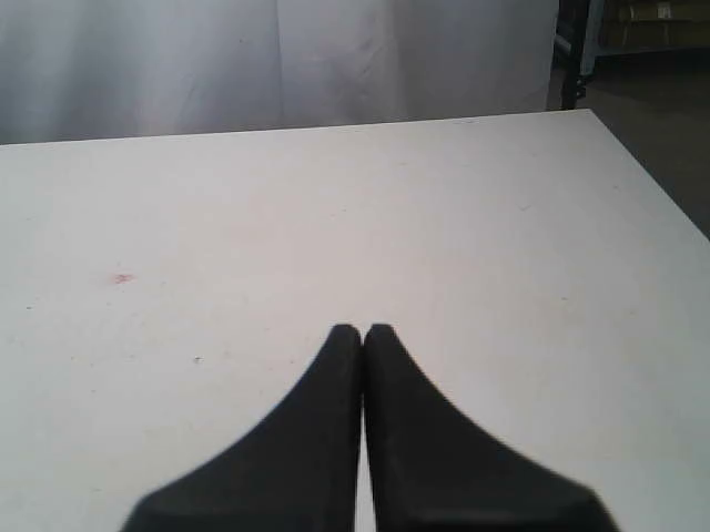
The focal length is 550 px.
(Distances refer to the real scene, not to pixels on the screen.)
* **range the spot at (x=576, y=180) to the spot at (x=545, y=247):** 5 inches
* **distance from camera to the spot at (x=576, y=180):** 21 inches
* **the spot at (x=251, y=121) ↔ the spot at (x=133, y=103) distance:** 7 inches
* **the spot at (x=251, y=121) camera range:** 32 inches
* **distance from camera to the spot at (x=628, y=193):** 20 inches
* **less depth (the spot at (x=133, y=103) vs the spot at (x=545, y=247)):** the spot at (x=545, y=247)
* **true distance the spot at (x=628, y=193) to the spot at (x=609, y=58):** 98 inches
